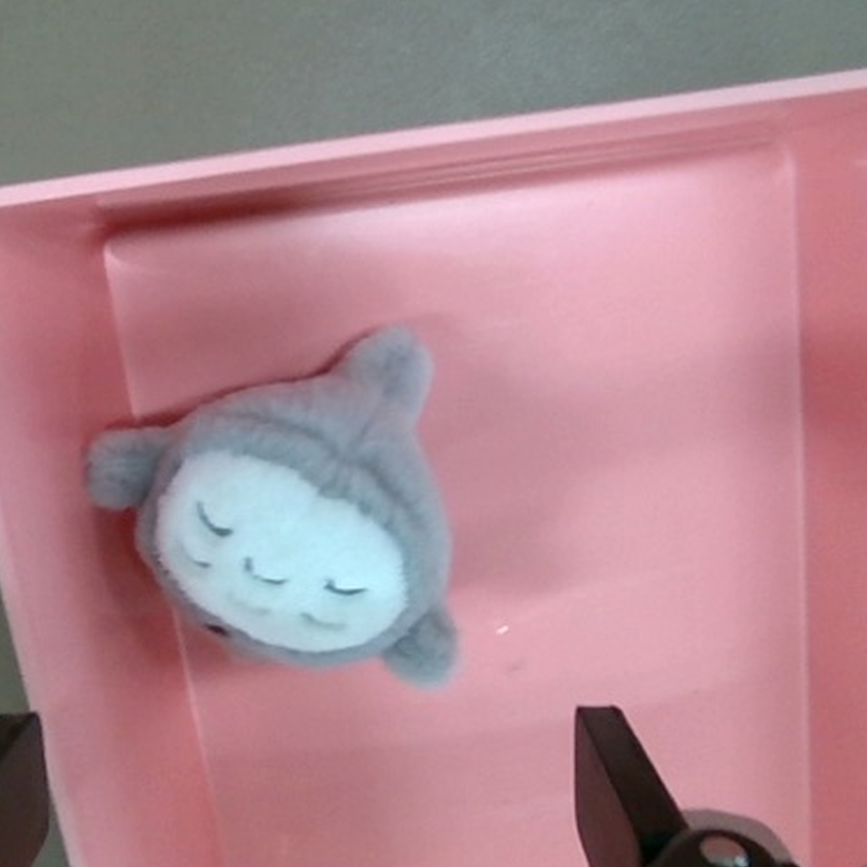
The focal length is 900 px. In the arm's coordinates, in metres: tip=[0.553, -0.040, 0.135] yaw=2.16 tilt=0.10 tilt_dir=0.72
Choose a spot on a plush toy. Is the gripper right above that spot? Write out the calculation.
Plush toy: at (288, 508)
Where the gripper would land: (320, 583)
Offset right in the picture ~ -0.007 m
Offset up in the picture ~ 0.019 m
Picture right, in the arm's axes = (cos(yaw), sin(yaw)) = (cos(2.16), sin(2.16)) = (-0.556, 0.831)
Picture up, in the arm's axes = (-sin(yaw), cos(yaw)) = (-0.831, -0.556)
Move = offset right * picture right + offset up * picture up = -0.007 * (-0.556, 0.831) + 0.019 * (-0.831, -0.556) = (-0.012, -0.016) m
Target = tip + move = (0.553, -0.040) + (-0.012, -0.016) = (0.541, -0.056) m
Length of the move = sqrt((-0.012)**2 + (-0.016)**2) = 0.02000 m
Lined up (within 0.02 m)? 0.02000 >= 0.02, so no
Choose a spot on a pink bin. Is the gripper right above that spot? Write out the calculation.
Pink bin: at (747, 330)
Where the gripper would land: (320, 583)
Offset right in the picture ~ 0.137 m
Offset up in the picture ~ 0.053 m
Picture right, in the arm's axes = (cos(yaw), sin(yaw)) = (cos(2.16), sin(2.16)) = (-0.556, 0.831)
Picture up, in the arm's axes = (-sin(yaw), cos(yaw)) = (-0.831, -0.556)
Move = offset right * picture right + offset up * picture up = 0.137 * (-0.556, 0.831) + 0.053 * (-0.831, -0.556) = (-0.120, 0.084) m
Target = tip + move = (0.553, -0.040) + (-0.120, 0.084) = (0.433, 0.044) m
Length of the move = sqrt((-0.120)**2 + 0.084**2) = 0.146 m
Lined up (within 0.02 m)? 0.146 >= 0.02, so no
